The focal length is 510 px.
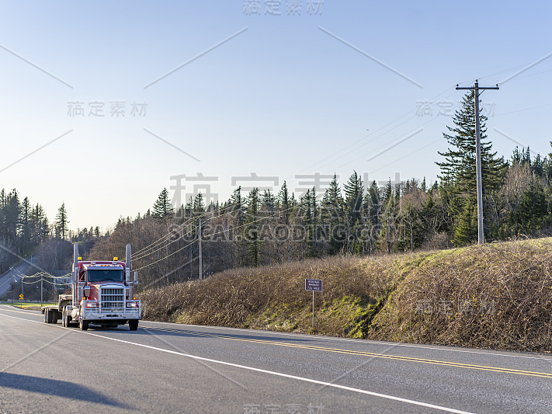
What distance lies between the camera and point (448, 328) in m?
18.2

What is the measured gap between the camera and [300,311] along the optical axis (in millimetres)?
27624

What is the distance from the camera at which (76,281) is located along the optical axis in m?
27.3

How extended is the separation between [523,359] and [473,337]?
443 centimetres

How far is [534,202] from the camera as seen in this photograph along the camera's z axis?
72.6 m

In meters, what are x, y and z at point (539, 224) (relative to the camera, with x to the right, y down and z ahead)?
(35.87, 2.34, 69.24)

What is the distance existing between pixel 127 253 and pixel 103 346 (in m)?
11.6

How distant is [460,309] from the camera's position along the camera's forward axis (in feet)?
59.7

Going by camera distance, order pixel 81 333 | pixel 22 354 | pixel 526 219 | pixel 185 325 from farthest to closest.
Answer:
pixel 526 219
pixel 185 325
pixel 81 333
pixel 22 354

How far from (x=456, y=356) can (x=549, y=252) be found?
23.6 ft

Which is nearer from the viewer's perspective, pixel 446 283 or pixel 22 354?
pixel 22 354

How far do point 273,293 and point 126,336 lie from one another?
11.7 m

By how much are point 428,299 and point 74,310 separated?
18.1 metres

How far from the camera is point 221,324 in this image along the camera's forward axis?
103 ft

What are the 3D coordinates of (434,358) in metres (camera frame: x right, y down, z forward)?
(4.03, 3.85, 12.95)

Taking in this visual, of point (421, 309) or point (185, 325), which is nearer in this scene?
point (421, 309)

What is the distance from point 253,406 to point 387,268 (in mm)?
19391

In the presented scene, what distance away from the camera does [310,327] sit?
81.0 feet

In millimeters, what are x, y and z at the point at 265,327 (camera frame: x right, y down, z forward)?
(-588, 6525, 27745)

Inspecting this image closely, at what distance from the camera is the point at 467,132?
73981 mm

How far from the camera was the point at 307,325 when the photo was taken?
82.7 ft

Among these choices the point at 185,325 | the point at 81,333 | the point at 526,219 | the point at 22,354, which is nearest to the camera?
the point at 22,354

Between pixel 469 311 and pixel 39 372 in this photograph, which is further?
pixel 469 311
